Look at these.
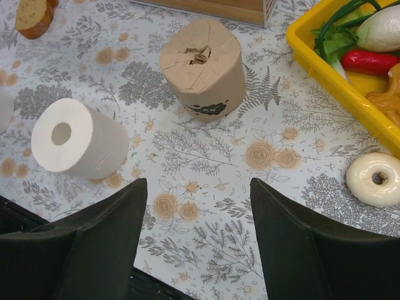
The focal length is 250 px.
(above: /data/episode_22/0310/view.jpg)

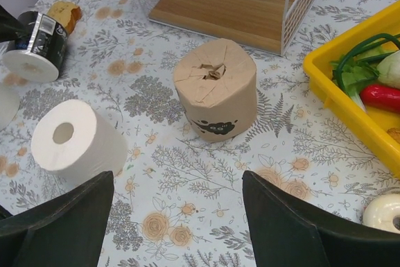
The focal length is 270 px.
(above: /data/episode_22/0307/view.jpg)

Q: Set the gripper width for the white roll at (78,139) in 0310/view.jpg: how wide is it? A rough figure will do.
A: 10cm.
